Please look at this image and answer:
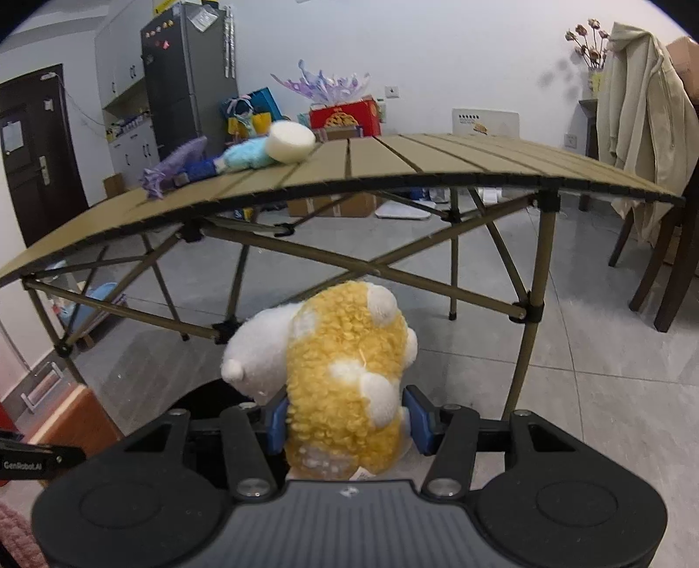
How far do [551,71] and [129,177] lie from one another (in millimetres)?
3856

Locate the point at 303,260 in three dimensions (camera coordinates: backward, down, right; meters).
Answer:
(-1.352, -0.233, -0.198)

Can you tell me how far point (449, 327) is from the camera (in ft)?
2.872

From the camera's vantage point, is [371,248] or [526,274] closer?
[526,274]

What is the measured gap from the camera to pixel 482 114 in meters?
1.665

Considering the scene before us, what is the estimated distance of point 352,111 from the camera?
1564mm

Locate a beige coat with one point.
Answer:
[642,144]

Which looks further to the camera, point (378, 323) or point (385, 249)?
point (385, 249)

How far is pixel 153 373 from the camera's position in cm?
83.9

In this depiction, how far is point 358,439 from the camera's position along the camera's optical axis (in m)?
0.109

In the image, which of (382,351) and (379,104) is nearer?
(382,351)

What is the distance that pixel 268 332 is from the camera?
160mm

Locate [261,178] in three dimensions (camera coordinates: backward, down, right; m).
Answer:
(-0.307, -0.141, -0.092)

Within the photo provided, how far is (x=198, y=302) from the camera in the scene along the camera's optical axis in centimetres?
116.7

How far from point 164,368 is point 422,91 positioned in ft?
6.939

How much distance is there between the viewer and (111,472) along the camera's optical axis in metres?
0.050

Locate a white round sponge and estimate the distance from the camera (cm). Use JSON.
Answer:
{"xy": [292, 141], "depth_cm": 35.4}

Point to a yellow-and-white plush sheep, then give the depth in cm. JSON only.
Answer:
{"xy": [345, 376], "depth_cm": 11.9}

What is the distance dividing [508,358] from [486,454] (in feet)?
0.954

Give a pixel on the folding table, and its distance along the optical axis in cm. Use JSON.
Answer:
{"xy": [437, 166], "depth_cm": 26.1}

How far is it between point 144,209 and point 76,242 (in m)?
0.097
